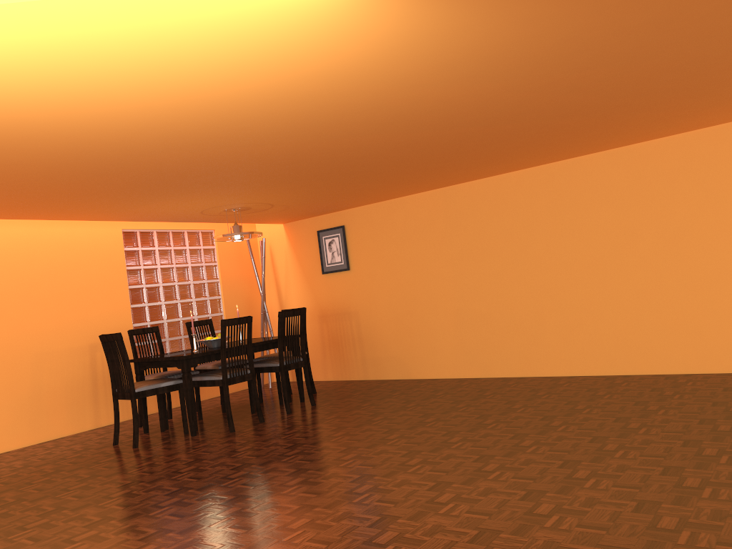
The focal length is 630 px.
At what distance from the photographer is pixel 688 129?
4.38 metres

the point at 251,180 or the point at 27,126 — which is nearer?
the point at 27,126

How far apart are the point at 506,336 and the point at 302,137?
9.36ft

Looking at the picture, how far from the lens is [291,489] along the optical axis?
2953 millimetres

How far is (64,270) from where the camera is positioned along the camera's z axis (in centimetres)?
534

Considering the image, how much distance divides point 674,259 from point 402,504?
3.08 meters

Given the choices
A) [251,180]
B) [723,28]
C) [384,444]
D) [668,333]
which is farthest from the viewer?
[668,333]

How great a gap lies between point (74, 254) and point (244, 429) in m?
2.24

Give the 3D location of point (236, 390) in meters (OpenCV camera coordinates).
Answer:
(-1.35, 1.22, 6.66)

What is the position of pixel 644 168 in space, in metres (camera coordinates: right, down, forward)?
(2.05, -0.78, 4.67)

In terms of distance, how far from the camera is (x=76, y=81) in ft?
7.20

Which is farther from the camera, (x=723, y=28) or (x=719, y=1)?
(x=723, y=28)

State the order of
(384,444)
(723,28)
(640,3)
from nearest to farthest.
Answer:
(640,3)
(723,28)
(384,444)

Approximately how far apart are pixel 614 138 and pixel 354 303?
2.95 metres

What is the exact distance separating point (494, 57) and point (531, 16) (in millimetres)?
359

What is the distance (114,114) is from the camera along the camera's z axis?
2.59 meters

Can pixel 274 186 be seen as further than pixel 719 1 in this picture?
Yes

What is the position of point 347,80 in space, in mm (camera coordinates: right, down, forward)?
(-75, -773, 2524)

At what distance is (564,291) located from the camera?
507 cm

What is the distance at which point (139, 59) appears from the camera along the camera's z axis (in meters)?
2.07

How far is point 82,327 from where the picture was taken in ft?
17.7

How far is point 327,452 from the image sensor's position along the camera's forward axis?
3.56 m

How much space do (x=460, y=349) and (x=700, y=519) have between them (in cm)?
361
